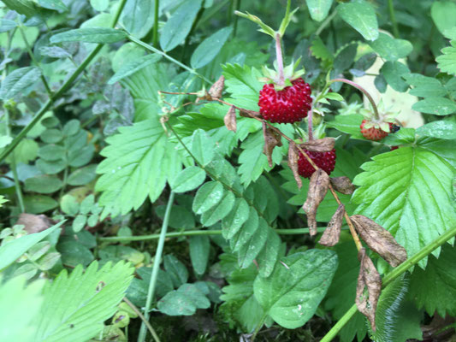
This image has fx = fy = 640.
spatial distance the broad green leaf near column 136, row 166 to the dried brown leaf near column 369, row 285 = 92 mm.
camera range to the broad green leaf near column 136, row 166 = 216 mm.
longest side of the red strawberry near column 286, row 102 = 14 mm.
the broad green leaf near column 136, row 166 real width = 24 mm.
